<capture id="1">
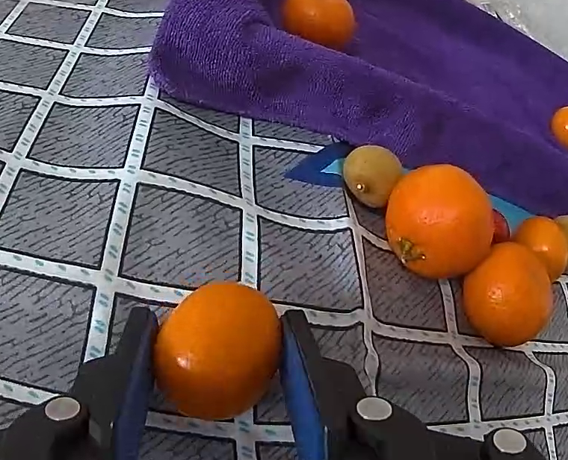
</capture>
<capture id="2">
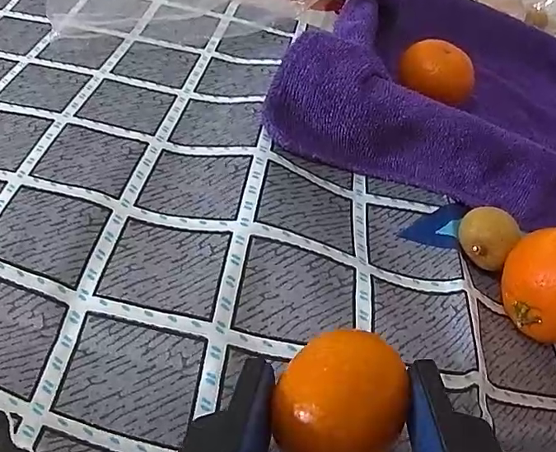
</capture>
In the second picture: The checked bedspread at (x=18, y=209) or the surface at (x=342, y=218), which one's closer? the checked bedspread at (x=18, y=209)
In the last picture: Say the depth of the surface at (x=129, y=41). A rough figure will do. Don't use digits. twenty-five centimetres
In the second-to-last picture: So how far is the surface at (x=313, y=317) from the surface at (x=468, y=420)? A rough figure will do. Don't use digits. seven centimetres
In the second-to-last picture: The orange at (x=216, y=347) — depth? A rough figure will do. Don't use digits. ten centimetres
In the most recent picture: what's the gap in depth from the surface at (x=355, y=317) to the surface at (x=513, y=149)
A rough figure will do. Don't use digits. four centimetres
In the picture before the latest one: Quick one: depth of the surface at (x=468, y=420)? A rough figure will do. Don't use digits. fourteen centimetres
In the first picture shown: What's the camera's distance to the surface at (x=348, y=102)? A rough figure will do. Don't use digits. nineteen centimetres
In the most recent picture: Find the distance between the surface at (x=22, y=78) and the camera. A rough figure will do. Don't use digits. twenty-one centimetres
